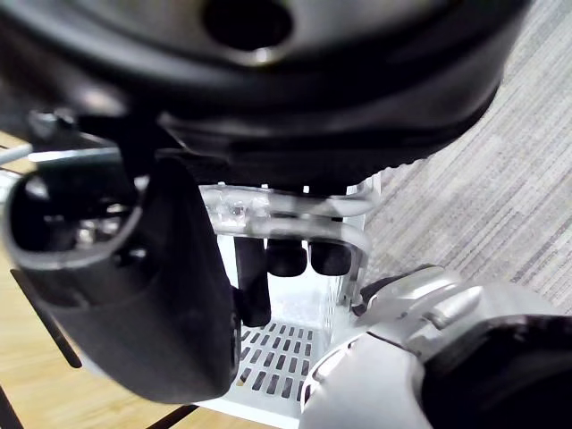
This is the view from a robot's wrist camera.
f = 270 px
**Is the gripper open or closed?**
It's hard to tell from this view

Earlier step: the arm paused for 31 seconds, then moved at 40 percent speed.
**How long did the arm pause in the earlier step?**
31 seconds

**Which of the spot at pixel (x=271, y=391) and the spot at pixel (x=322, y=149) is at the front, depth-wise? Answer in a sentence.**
The closer one is the spot at pixel (x=322, y=149).

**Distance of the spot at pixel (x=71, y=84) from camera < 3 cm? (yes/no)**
No

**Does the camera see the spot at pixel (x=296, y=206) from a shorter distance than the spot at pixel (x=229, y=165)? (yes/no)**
No

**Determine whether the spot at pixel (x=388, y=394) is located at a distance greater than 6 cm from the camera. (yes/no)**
Yes

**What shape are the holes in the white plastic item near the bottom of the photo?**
They are narrow, elongated slots with rounded ends.

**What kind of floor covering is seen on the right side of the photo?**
Grey carpet

